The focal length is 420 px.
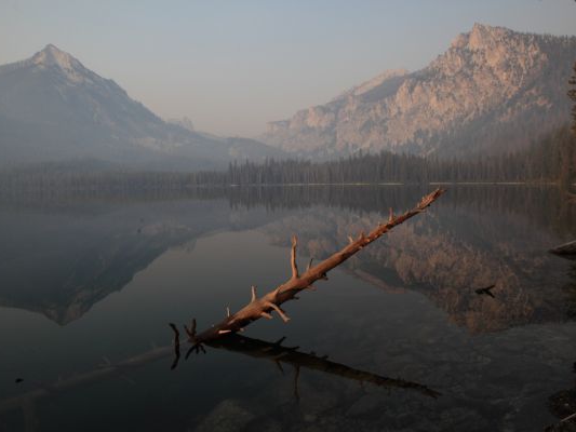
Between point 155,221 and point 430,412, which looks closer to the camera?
point 430,412

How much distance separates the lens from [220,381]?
12603mm

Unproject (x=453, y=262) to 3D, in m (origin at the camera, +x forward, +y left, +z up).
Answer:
(29.58, -11.67, -3.32)

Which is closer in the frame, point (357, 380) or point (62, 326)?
point (357, 380)

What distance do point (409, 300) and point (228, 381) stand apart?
11.5m

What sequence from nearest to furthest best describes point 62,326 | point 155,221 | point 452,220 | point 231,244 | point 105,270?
1. point 62,326
2. point 105,270
3. point 231,244
4. point 452,220
5. point 155,221

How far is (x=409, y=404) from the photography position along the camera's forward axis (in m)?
10.7

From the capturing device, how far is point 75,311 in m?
22.0

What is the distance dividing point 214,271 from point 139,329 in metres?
12.2

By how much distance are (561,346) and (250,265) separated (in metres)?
21.9

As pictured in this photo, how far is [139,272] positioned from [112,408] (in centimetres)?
2111

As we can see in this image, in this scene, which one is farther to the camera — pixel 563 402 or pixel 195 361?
pixel 195 361

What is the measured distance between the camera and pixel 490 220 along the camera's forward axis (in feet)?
175

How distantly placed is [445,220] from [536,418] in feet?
157

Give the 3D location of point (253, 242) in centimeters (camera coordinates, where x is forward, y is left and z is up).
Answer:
(4483, 366, -281)

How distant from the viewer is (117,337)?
56.7 ft

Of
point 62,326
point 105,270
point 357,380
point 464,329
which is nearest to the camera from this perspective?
point 357,380

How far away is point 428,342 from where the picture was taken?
588 inches

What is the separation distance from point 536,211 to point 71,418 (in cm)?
6642

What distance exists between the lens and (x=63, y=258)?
1589 inches

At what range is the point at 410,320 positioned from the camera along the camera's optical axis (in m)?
17.8

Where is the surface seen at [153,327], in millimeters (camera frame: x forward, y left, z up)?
(18114, 5709, -4771)

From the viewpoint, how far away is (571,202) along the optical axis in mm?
71077
